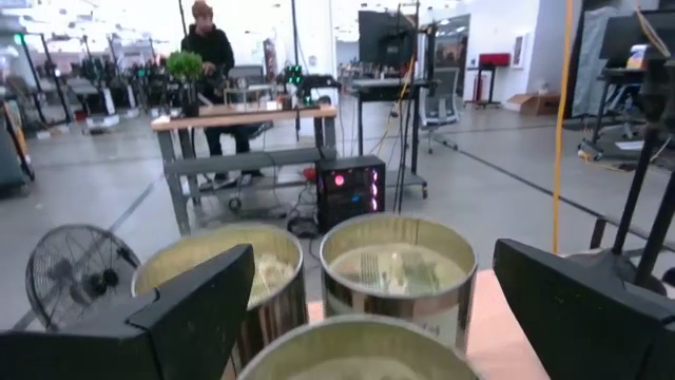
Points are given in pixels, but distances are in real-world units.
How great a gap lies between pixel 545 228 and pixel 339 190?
4.821 ft

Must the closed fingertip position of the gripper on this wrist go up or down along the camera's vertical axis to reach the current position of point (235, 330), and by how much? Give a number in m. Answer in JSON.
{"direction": "down", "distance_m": 0.018}

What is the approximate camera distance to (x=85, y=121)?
19.069 ft

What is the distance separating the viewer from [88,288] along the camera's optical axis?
1379 mm

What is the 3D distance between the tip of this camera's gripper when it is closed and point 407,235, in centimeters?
9.2

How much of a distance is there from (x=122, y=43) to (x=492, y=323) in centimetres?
663.6

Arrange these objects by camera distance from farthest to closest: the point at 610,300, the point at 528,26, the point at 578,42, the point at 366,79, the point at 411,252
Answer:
the point at 528,26
the point at 578,42
the point at 366,79
the point at 411,252
the point at 610,300

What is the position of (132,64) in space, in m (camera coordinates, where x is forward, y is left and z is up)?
(5.421, 3.329, 2.067)

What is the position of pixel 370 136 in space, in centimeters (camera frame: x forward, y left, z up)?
(357.7, -32.1, 59.8)

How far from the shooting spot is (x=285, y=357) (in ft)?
0.376

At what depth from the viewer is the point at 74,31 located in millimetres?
5259

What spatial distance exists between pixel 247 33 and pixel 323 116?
237.5 centimetres

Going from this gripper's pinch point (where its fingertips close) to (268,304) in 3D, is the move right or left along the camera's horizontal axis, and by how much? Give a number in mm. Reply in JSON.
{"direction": "left", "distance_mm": 38}

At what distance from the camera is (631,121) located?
154.86 inches

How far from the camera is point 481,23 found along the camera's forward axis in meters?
5.184

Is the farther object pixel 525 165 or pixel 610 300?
pixel 525 165

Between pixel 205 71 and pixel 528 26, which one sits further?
pixel 528 26

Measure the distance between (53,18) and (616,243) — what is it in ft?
23.869

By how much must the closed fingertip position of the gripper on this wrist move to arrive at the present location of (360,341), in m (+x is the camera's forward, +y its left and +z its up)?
(0.016, 0.003, -0.035)

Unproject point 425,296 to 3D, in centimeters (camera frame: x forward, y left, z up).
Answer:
(13.7, -3.4, -4.1)

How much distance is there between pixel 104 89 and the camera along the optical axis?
5.479m

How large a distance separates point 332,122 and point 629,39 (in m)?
3.395

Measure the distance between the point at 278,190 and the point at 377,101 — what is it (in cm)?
119.5

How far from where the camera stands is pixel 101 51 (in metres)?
5.381

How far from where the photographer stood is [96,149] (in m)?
4.840

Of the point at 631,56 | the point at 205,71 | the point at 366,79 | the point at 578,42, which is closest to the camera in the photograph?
the point at 205,71

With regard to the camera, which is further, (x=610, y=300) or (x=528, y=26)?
(x=528, y=26)
